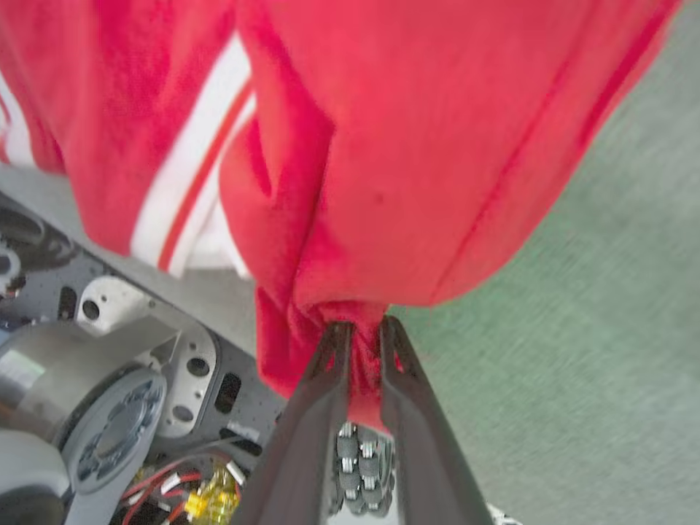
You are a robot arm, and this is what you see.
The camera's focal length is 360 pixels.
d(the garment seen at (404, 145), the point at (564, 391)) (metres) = 0.093
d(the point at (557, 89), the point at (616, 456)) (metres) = 0.122
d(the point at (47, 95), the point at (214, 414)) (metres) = 0.317
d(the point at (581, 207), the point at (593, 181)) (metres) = 0.007
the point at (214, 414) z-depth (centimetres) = 35.3
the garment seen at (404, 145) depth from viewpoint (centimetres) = 8.6
